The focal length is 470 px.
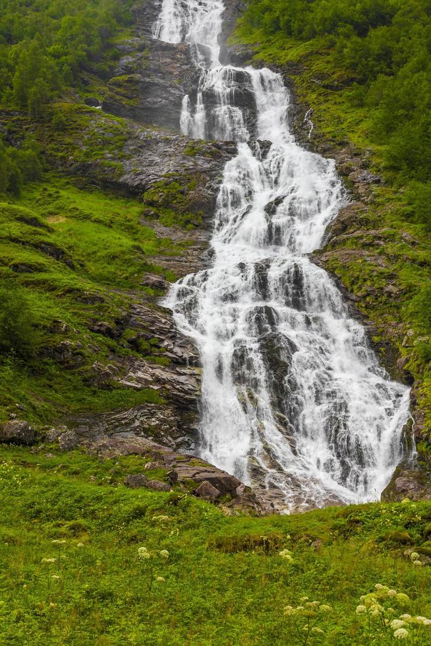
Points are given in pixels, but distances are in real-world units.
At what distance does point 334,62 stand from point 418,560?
66.9 meters

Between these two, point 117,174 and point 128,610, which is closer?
point 128,610

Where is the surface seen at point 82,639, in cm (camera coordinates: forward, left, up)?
(593, 169, -404)

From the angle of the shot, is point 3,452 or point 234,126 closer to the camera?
point 3,452

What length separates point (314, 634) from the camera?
20.2ft

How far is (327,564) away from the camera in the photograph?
28.7 ft

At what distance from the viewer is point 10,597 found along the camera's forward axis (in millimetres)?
6707

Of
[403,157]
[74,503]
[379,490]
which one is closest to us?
[74,503]

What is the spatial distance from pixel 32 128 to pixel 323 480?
5138cm

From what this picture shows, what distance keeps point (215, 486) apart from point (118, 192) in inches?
1577

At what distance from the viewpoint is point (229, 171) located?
47.2m

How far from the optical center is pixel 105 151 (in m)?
51.7

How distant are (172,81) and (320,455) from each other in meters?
61.6

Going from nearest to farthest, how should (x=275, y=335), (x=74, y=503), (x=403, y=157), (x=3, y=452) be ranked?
(x=74, y=503) < (x=3, y=452) < (x=275, y=335) < (x=403, y=157)

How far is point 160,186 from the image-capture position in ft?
157

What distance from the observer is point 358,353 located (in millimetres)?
27359

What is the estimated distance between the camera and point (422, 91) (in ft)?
145

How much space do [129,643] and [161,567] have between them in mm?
2643

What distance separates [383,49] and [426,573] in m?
63.9

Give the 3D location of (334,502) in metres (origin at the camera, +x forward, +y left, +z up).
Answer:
(18.67, -4.78, -7.21)

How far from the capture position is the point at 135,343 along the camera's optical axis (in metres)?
25.6

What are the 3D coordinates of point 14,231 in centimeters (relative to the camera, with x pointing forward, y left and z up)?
(3012, 1304, 591)
